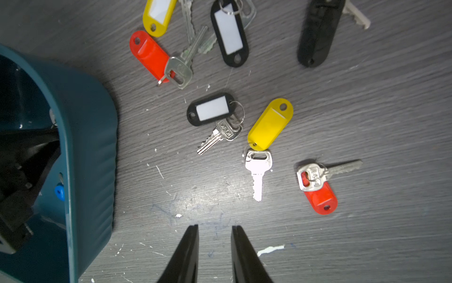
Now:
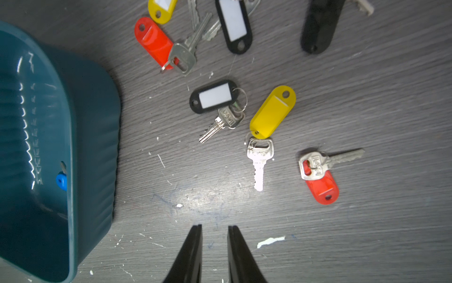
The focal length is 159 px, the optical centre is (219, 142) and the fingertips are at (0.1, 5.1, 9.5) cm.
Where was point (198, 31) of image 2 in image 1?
[193, 45]
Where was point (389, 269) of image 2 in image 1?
[388, 277]
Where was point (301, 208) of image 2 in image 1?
[300, 218]
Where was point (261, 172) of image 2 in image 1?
[259, 182]
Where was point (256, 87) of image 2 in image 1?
[254, 99]
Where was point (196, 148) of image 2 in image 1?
[194, 160]
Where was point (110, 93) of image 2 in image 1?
[106, 106]
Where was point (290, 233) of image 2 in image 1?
[289, 242]
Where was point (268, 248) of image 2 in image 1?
[267, 256]
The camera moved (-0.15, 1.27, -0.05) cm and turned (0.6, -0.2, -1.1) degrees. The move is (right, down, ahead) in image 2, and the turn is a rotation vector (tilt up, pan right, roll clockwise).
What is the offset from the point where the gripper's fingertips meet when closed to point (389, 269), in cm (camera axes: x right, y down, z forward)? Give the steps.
Same point in image 1: (388, 277)
Lens distortion: small, but non-square pixels can throw off triangulation
Estimated depth ~ 15.8 cm
Right of the camera ~ 17.0 cm
Down from the camera ~ 11.9 cm
From the fingertips = (right, down, depth) - fingertips = (17.0, 11.9, 15.8) - (0.1, 5.1, 9.5) = (16.9, 6.8, 6.3) cm
Between the fingers? no
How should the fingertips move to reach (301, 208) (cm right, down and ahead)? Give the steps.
Same point in image 1: (300, 218)
Lens distortion: small, but non-square pixels can throw off triangulation
Estimated depth ~ 16.3 cm
Right of the camera ~ 8.5 cm
Down from the camera ~ 6.4 cm
From the fingertips = (right, down, depth) - fingertips = (8.5, 6.4, 16.3) - (0.1, 5.1, 9.5) = (8.4, 1.3, 6.8) cm
Between the fingers? no
